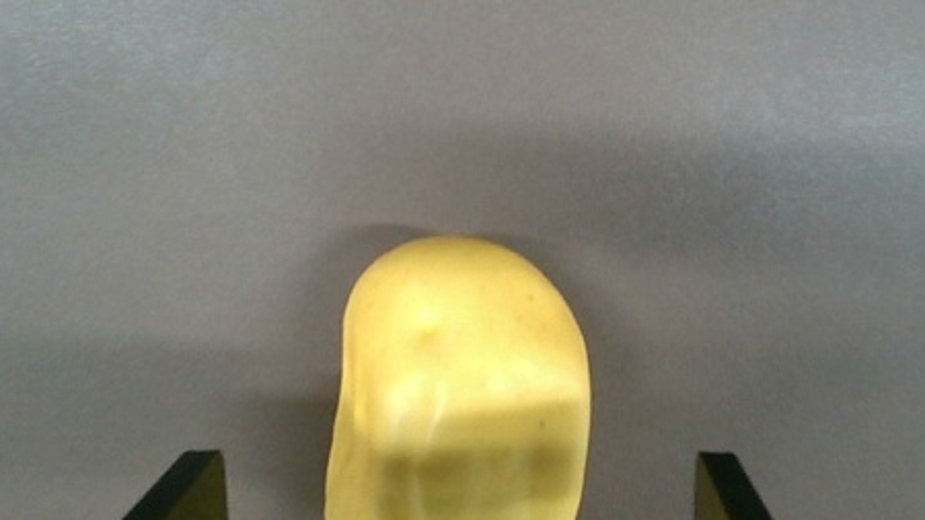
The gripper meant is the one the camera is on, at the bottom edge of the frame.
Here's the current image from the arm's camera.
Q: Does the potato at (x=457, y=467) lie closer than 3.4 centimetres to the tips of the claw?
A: yes
